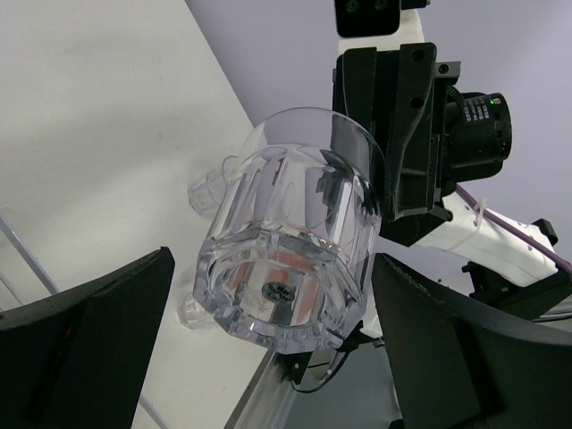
[request] Which is closer to the camera if you compare the surface at (46,122) and the surface at (57,308)? Reply in plain English.
[reply] the surface at (57,308)
[request] How far back from the lens is the surface at (374,366)? Report lengths in mm. Roughly is fine. Reply in plain English.
[reply] The depth is 923 mm.
[request] Any idea how far the surface at (46,122) is from the surface at (147,214)? Report lengths in mm. Roughly is fine. Reply in plain English.
[reply] Straight line: 163 mm.
[request] I'm trying to figure out how much farther back the surface at (147,214) is than the surface at (279,332). Any idea? Report lengths in mm. Roughly is fine. Reply in plain English.
[reply] About 355 mm.
[request] whether the surface at (435,365) is farther from the viewer than the surface at (130,121)
[reply] no
